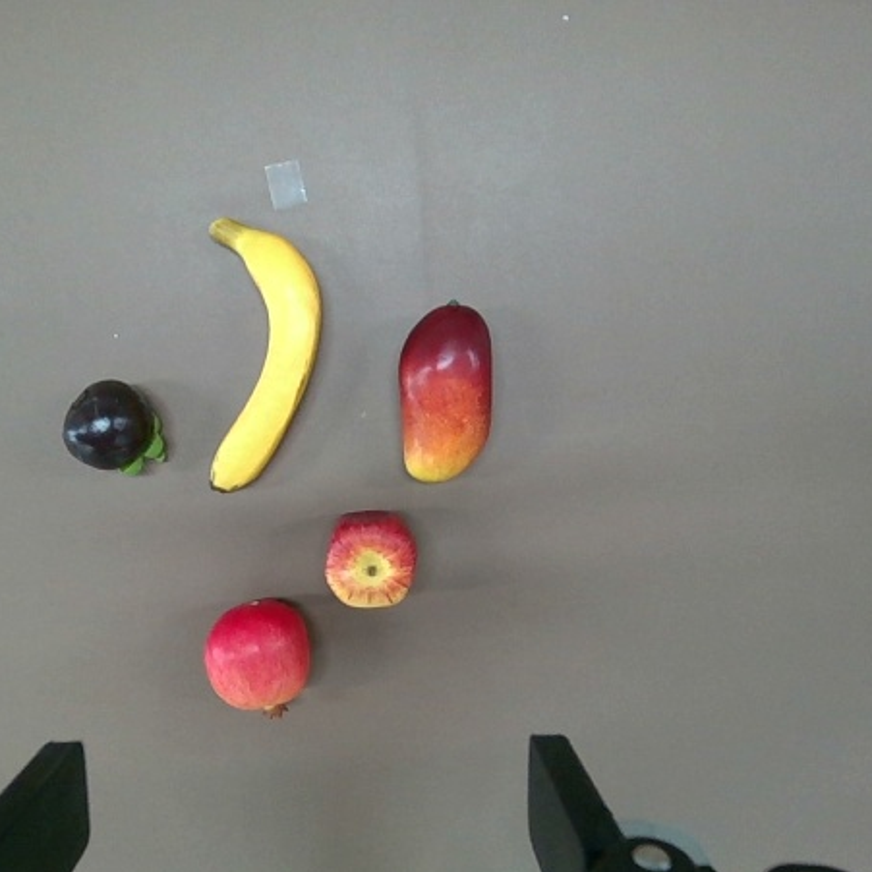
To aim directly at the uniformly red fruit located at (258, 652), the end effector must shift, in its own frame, down.
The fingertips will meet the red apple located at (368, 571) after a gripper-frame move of 1.5 cm to the right, 3.6 cm down and 34.6 cm forward.
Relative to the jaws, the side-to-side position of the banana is 4.5 cm to the left.
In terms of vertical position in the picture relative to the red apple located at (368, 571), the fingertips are further down.
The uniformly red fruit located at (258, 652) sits 37.1 cm from the gripper's fingertips.
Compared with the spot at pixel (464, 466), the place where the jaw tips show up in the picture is lower.
